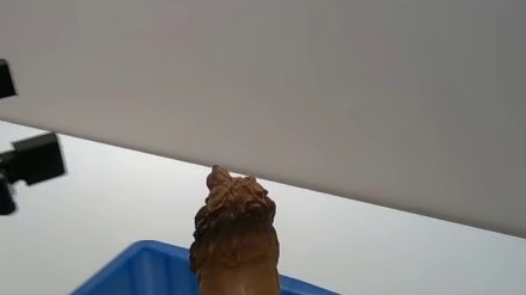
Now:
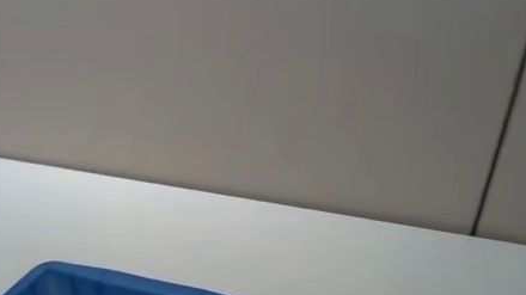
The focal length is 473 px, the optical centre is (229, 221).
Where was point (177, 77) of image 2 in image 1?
[275, 69]
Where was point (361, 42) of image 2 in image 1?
[476, 36]
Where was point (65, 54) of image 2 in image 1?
[166, 44]
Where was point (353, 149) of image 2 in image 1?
[456, 150]
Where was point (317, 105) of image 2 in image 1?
[420, 102]
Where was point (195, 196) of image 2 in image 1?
[283, 190]
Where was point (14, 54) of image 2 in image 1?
[119, 43]
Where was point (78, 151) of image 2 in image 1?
[170, 139]
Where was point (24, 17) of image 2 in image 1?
[131, 8]
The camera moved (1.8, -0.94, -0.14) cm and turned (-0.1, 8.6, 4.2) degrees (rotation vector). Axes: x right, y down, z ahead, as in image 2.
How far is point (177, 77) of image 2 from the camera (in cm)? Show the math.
In image 1: (275, 69)
Lens distortion: small
Without the rotation = (275, 69) rotated by (0.1, -8.6, -4.2) degrees = (193, 68)
Shift in x = 193 - 177 = 16 px
Pixels from centre = 193 - 229 = -36 px
Depth = (focal length * move right - pixels from centre * move ahead) / shift = (473 * 1.8 - (-36) * (-0.14)) / 16 = (851.4 - 5.04) / 16 = 846.36 / 16 = 52.9 cm
